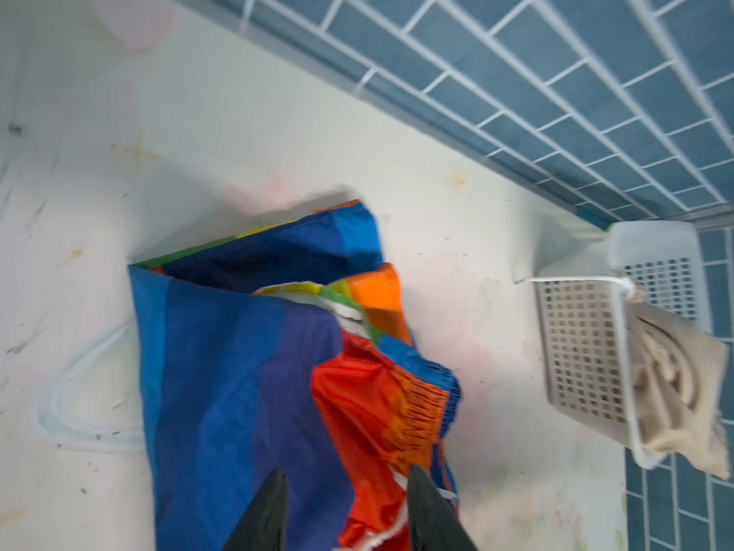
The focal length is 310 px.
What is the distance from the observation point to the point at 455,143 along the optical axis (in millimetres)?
428

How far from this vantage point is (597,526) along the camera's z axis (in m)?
0.532

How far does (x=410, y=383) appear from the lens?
232mm

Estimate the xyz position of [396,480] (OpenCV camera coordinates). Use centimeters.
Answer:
(2.1, 14.3, 22.5)

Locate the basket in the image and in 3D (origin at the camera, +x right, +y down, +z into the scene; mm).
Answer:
(582, 357), at (273, 99, 407)

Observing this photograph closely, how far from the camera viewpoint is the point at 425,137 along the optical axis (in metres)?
0.382

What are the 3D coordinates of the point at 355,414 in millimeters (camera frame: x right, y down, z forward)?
(-10, 97, 225)

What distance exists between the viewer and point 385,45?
0.301 metres

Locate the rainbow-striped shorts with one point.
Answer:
(220, 382)

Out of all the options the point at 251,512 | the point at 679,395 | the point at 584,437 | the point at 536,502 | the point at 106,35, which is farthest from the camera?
the point at 584,437

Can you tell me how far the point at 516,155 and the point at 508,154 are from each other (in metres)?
0.013

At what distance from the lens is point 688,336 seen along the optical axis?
359mm

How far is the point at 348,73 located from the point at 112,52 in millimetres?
202

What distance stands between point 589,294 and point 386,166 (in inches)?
11.26

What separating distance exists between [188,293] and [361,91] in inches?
10.80

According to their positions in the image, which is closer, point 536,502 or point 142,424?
point 142,424

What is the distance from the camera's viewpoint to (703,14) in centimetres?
27.3

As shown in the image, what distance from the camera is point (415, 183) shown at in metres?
0.365

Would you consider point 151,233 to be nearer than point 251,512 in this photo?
No
